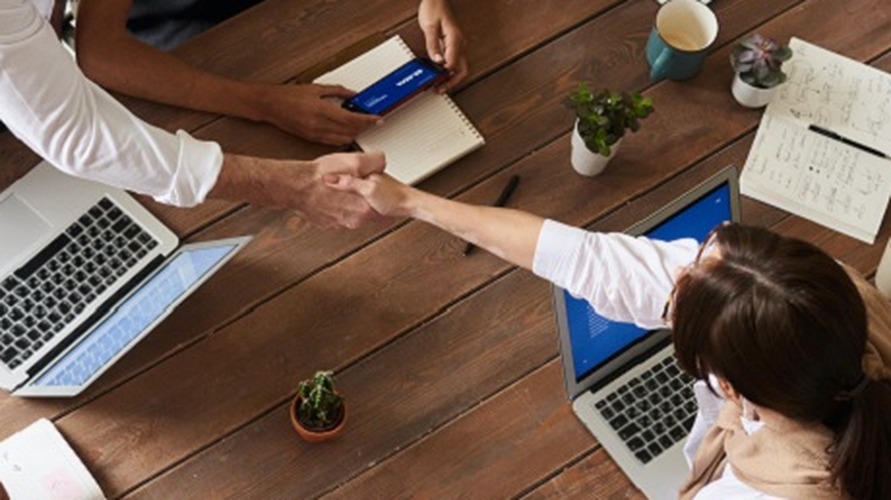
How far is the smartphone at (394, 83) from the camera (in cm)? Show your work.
Edge pixels: (354, 113), (438, 63)
Real span across the line of sight ≈ 16.5 cm
Span in pixels = √((438 - 354)² + (113 - 63)²) = 98 px
Focal length ≈ 1420 px
Distance = focal length × real span / span in pixels = 1420 × 16.5 / 98 = 239.1 cm
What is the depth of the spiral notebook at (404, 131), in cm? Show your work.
Edge pixels: (351, 59), (443, 169)
Real span across the line of sight ≈ 24.2 cm
Span in pixels = √((443 - 351)² + (169 - 59)²) = 143 px
Distance = focal length × real span / span in pixels = 1420 × 24.2 / 143 = 240.3 cm
